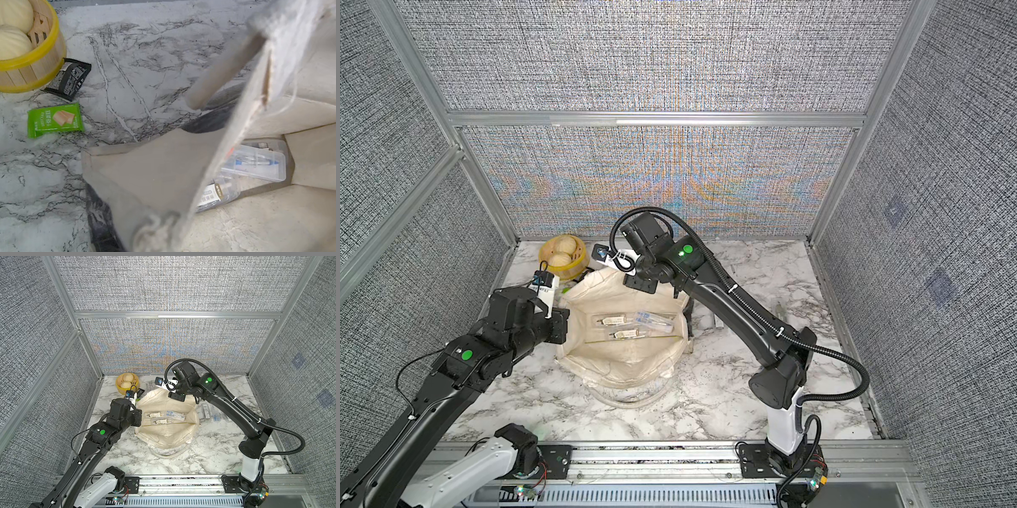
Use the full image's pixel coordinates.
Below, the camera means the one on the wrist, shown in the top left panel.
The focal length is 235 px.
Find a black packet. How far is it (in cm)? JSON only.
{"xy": [68, 78], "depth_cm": 38.8}
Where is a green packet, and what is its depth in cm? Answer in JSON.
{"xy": [54, 120], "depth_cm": 36.4}
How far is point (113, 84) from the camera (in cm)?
41.7
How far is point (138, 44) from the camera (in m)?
0.461
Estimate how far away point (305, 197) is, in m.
0.310
